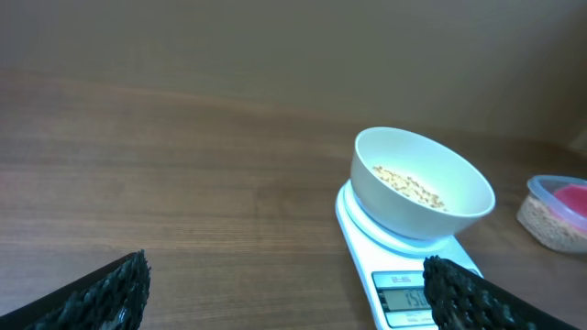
Q: Poking the white bowl at 392,148 so it moves away from the image's vertical centre line: left or right side?
A: left
Q: Right or left: which direction should I push the scale at 388,255 to widen its gap from the photo's centre line?
A: right
